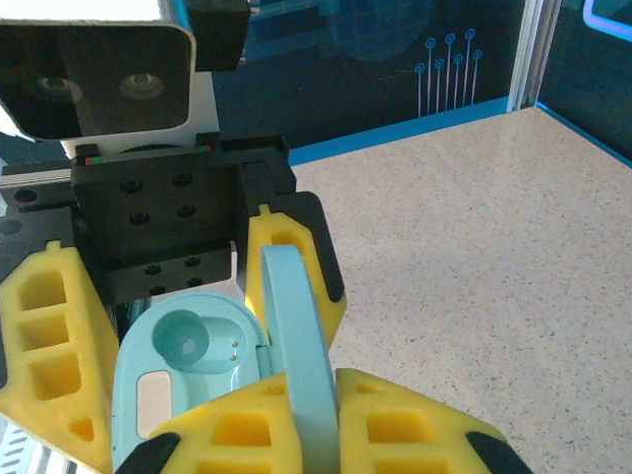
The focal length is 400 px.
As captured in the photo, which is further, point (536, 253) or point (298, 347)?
point (536, 253)

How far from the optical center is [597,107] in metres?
0.644

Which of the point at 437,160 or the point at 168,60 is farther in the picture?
the point at 437,160

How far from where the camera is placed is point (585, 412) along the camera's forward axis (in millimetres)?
347

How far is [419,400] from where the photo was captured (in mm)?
73

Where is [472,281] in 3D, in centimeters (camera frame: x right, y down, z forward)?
(18.6, 5.2, 47.0)

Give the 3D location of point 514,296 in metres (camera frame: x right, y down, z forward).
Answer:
(0.224, 0.067, 0.446)

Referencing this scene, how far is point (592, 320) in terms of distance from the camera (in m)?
0.410

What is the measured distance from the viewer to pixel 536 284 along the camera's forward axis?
0.453m

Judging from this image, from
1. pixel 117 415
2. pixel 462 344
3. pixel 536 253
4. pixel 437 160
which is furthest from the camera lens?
pixel 437 160

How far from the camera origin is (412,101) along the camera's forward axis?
30.30 inches

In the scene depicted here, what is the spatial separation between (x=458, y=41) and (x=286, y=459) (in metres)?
0.803

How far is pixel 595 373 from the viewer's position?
37.1cm

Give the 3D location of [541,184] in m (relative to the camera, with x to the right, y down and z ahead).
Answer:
(0.330, -0.077, 0.579)

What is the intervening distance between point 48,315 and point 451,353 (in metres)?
0.383

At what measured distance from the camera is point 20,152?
2.177ft

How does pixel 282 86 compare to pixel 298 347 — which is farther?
pixel 282 86

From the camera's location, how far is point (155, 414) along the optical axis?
95 millimetres

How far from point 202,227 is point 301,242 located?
45 mm

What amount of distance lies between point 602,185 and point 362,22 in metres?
0.443

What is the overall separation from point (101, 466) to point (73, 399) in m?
0.018

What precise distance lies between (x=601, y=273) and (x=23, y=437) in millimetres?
655

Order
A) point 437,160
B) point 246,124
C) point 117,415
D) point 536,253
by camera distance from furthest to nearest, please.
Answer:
point 246,124
point 437,160
point 536,253
point 117,415
